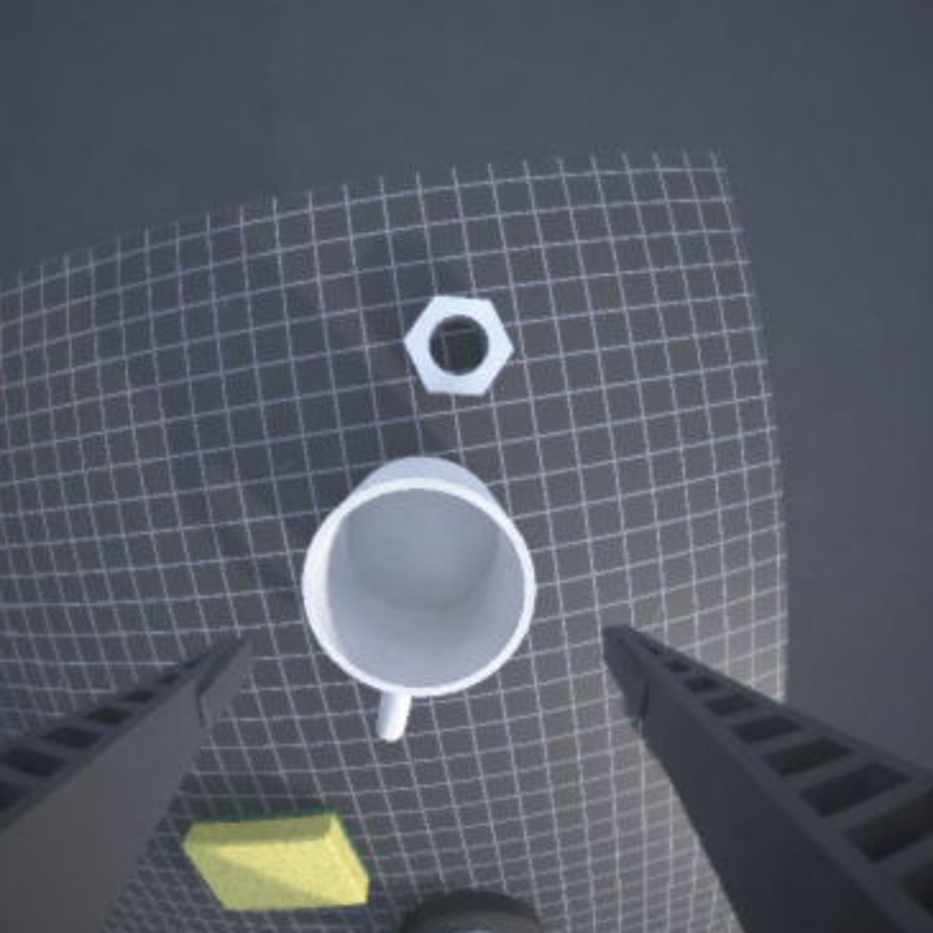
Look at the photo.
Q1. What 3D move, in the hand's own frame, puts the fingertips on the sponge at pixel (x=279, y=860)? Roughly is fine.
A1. 8 centimeters left / 17 centimeters down / 9 centimeters forward

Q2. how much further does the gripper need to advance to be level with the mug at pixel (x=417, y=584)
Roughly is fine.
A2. approx. 12 centimeters

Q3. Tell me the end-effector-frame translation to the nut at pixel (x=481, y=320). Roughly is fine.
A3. 2 centimeters right / 9 centimeters up / 10 centimeters forward

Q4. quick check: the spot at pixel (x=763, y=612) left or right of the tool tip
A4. right

